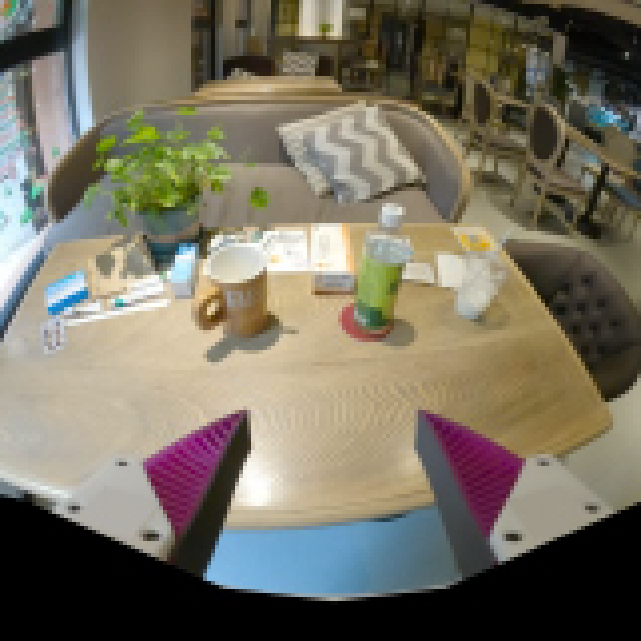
estimated depth of the point at (352, 539):
92 cm
depth reading for the point at (555, 89):
401 cm
the round wooden table seen at (169, 400)/the small pale vessel seen at (471, 280) farther from lens:
The small pale vessel
the leafy potted plant seen at (161, 177) distance from lens:
54 cm
more distant of the zigzag-patterned cushion seen at (360, 149) / the tall green cup seen at (380, 272):
The zigzag-patterned cushion
